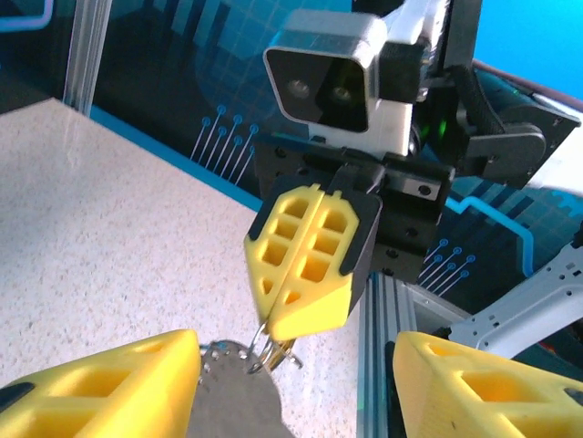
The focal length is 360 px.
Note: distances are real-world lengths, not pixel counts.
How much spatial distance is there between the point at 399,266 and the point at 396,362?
10.7cm

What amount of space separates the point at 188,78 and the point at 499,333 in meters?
0.66

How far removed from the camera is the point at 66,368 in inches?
2.75

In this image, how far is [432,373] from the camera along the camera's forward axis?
0.07 meters

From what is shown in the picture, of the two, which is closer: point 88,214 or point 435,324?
point 88,214

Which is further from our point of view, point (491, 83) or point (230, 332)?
point (230, 332)

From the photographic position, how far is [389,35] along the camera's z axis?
0.13 meters

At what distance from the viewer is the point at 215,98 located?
0.69 meters

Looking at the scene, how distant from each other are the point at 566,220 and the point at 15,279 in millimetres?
904

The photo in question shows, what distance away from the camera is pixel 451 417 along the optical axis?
61 millimetres

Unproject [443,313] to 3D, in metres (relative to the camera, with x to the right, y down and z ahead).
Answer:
(0.341, 0.213, 0.793)

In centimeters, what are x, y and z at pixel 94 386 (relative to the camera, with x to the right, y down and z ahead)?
(-4.0, 3.4, 7.2)

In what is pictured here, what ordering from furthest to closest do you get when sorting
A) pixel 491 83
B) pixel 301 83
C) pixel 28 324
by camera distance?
pixel 28 324
pixel 491 83
pixel 301 83

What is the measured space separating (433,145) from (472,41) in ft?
0.24

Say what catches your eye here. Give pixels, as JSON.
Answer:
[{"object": "wire ring", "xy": [273, 351]}, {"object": "grey strap", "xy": [239, 401]}]

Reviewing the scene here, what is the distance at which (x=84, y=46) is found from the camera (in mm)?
650

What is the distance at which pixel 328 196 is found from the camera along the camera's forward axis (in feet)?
0.52

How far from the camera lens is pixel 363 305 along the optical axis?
26.99 inches
